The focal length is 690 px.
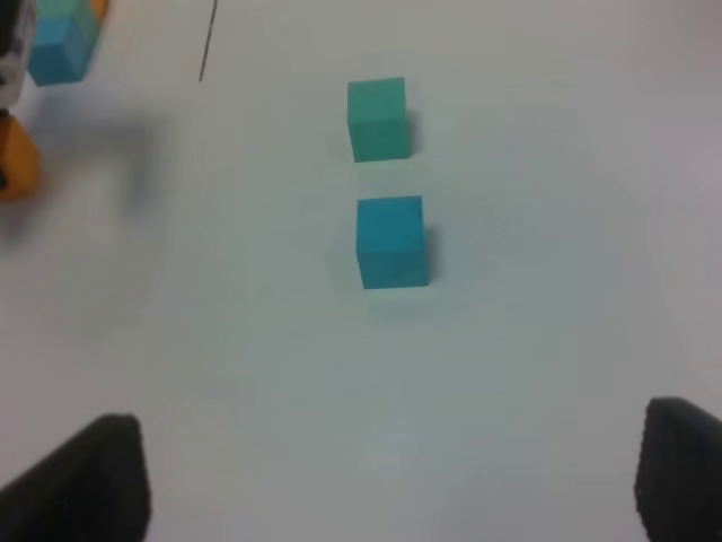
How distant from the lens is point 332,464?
34.2cm

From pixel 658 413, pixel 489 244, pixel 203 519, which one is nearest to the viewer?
pixel 658 413

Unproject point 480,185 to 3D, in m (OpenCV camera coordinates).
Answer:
(0.076, -0.056, 0.448)

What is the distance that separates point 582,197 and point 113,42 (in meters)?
0.387

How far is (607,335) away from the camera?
37.7cm

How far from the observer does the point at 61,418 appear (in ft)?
1.181

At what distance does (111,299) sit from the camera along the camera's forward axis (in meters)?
0.405

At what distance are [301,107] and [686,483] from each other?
440mm

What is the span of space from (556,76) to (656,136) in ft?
0.283

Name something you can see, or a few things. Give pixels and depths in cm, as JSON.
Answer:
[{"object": "green block", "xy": [378, 119], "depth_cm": 43.7}]

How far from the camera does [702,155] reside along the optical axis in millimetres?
451

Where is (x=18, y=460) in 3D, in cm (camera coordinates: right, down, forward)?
(-17.2, 9.4, 34.5)

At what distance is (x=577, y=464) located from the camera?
33.7cm

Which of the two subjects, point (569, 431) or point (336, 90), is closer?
point (569, 431)

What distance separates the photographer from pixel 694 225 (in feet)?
1.370

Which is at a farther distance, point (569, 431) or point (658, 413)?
point (569, 431)

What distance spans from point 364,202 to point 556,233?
12.2 cm

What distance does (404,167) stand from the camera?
18.21 inches
